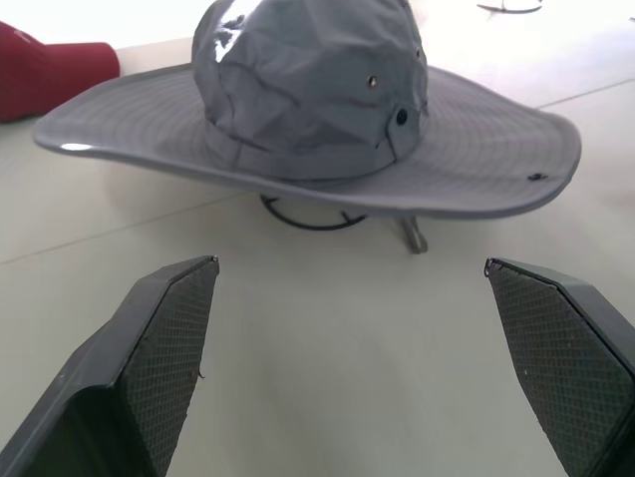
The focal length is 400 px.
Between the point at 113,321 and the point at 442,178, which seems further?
the point at 442,178

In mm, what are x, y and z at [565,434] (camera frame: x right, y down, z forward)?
(45, 36, 71)

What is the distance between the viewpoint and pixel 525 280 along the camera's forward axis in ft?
0.280

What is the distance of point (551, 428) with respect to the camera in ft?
0.245

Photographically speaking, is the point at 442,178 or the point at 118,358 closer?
the point at 118,358

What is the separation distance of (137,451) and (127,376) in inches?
0.54

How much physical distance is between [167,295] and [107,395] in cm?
2.0

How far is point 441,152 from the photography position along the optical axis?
8.92 inches

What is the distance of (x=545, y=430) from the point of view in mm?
77

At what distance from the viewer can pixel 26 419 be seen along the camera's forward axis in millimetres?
53

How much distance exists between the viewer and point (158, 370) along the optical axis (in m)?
0.067

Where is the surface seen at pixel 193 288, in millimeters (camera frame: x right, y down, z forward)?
(-27, 11, 85)

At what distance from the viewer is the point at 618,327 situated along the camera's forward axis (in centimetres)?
6.5

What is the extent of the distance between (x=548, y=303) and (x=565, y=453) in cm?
2.7

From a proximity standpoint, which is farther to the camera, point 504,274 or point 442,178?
point 442,178

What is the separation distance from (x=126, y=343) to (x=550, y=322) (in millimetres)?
77

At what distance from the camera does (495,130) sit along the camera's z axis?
0.243 m
